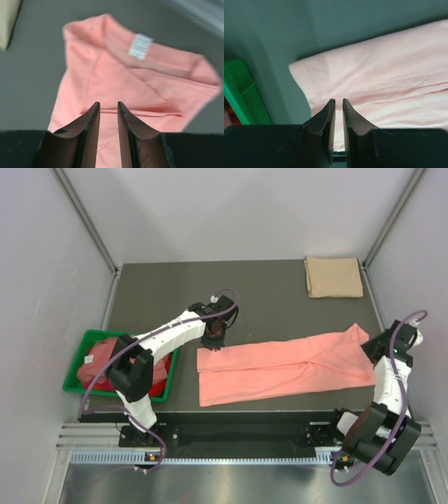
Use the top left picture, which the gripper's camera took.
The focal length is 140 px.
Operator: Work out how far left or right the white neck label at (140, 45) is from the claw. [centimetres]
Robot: 5 right
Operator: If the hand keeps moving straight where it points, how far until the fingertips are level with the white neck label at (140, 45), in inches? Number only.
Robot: 4
